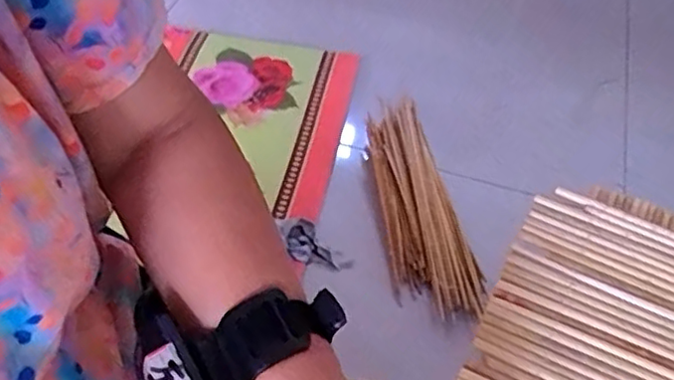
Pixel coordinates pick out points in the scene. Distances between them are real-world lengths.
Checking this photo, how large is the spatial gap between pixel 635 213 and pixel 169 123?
35.8cm

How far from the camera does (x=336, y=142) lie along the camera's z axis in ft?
3.134

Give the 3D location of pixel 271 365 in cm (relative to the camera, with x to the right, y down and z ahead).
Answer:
(-3.1, 8.4, 30.6)

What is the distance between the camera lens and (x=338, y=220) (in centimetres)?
91.6

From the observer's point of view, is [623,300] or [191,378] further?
[623,300]

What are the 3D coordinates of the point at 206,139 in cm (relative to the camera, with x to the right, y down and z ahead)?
(-7.5, -2.9, 36.6)

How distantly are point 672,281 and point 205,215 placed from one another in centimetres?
33.6

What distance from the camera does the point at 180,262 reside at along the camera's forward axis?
0.344 meters

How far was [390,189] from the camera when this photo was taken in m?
0.875

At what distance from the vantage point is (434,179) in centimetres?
90.4

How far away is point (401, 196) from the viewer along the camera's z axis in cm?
87.1

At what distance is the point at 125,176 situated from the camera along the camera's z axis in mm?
364

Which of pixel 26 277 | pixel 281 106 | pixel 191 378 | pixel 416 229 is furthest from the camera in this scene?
pixel 281 106

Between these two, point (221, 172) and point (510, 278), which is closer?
point (221, 172)

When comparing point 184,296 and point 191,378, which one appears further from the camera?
point 184,296

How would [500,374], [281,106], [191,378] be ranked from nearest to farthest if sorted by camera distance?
[191,378], [500,374], [281,106]

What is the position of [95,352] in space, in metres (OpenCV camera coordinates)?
(-0.134, 0.090, 0.356)

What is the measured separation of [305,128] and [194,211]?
63.4 cm

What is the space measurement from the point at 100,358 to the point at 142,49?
172 millimetres

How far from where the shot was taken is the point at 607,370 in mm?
422

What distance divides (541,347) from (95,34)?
13.16 inches

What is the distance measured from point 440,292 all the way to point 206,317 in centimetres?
49.7

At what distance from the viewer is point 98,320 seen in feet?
1.213
